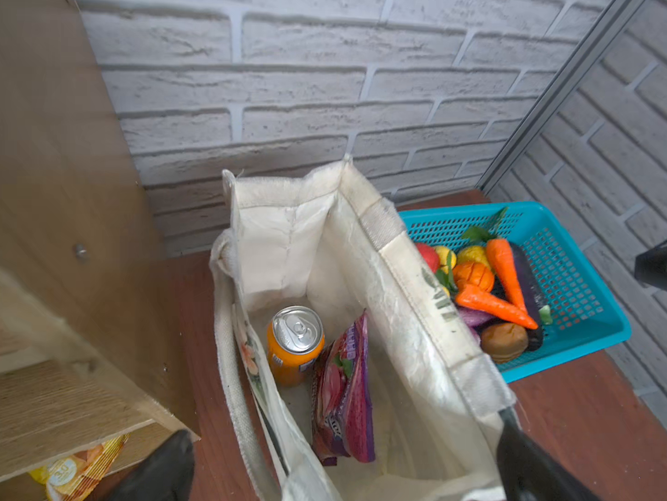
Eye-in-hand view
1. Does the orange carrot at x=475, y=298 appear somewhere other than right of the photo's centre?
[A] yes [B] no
B
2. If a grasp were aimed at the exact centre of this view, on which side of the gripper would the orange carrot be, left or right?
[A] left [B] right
B
